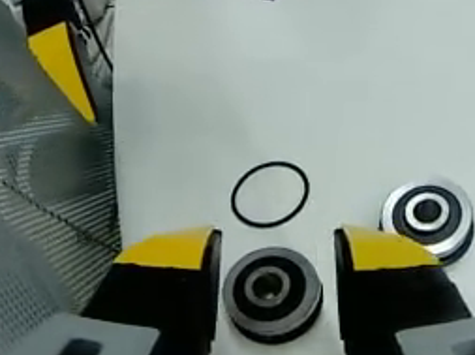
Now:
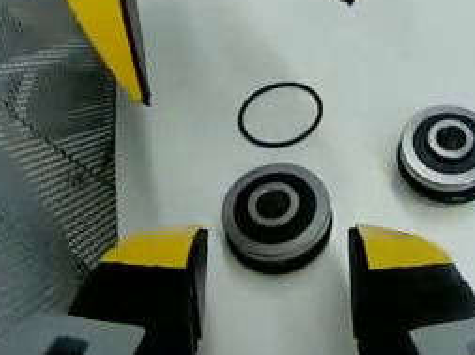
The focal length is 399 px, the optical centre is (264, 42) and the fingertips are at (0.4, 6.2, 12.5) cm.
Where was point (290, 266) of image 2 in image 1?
[288, 336]
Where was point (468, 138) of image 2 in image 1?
[443, 208]
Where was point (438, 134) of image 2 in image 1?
[415, 208]
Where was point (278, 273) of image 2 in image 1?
[278, 343]
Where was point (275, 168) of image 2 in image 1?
[267, 251]
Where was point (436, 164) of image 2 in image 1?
[415, 236]
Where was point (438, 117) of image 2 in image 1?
[414, 191]
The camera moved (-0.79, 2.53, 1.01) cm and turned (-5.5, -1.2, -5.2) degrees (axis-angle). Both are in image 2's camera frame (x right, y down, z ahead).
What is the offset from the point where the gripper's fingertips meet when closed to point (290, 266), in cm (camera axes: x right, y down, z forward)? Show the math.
In image 1: (288, 336)
Lens distortion: too large to triangulate
Depth by eye ~ 13.1 cm
Right of the camera ~ 1.0 cm
Down from the camera ~ 8.3 cm
Offset = (right, down, depth) - fingertips = (1.0, 8.3, 13.1) - (0.4, 6.2, 12.5) = (0.6, 2.1, 0.6) cm
Between the fingers? no
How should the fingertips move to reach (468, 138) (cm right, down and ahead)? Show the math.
In image 1: (443, 208)
Lens distortion: too large to triangulate
Depth by eye ~ 14.2 cm
Right of the camera ~ 8.2 cm
Down from the camera ~ 3.8 cm
Offset = (right, down, depth) - fingertips = (8.2, 3.8, 14.2) - (0.4, 6.2, 12.5) = (7.8, -2.4, 1.7) cm
Between the fingers? no
